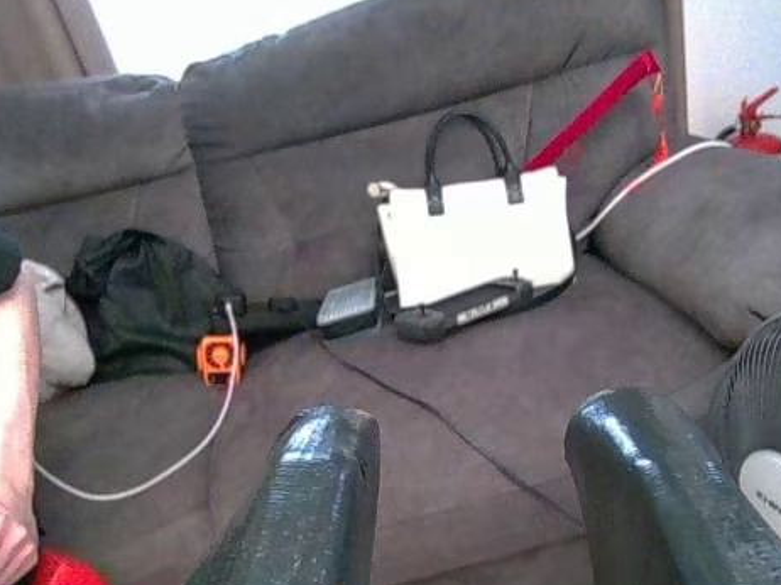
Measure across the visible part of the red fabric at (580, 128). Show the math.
Actual size ≈ 25.8 cm
Endpoints: (539, 168), (655, 57)
Size in pixels = √((655 − 539)² + (168 − 57)²) = 161 px
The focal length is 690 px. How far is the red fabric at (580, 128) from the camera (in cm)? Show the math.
Distance = focal length × actual size ÷ size in pixels = 690 × 25.8 ÷ 161 = 110.6 cm
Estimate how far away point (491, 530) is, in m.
0.861
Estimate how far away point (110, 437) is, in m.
0.945
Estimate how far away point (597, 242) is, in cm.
117.9
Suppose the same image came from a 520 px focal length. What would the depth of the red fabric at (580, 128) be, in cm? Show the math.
Distance = focal length × actual size ÷ size in pixels = 520 × 25.8 ÷ 161 = 83.3 cm
